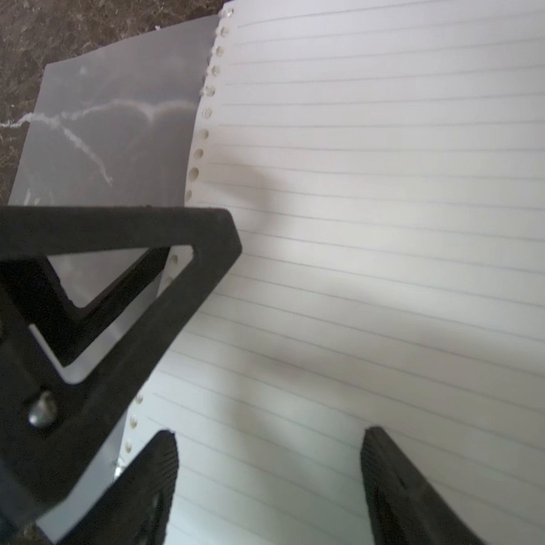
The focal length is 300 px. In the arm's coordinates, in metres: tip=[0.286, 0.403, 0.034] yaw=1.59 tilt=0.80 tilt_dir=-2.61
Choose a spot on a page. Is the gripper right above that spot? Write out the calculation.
Page: at (450, 160)
Where the gripper would land: (293, 429)
Offset right in the image ≈ 0.059 m
Offset up in the image ≈ 0.087 m
Image right, in the arm's axes = (cos(yaw), sin(yaw)) = (cos(1.59), sin(1.59)) = (-0.019, 1.000)
Image up, in the arm's axes = (-sin(yaw), cos(yaw)) = (-1.000, -0.019)
Move = offset right · image right + offset up · image up = 0.059 · (-0.019, 1.000) + 0.087 · (-1.000, -0.019) = (-0.088, 0.057) m
New position = tip + move = (0.286, 0.403) + (-0.088, 0.057) = (0.198, 0.460) m
Distance to move = √((-0.088)² + 0.057²) = 0.105 m
Lined up (within 0.02 m)? 0.105 ≥ 0.02, so no
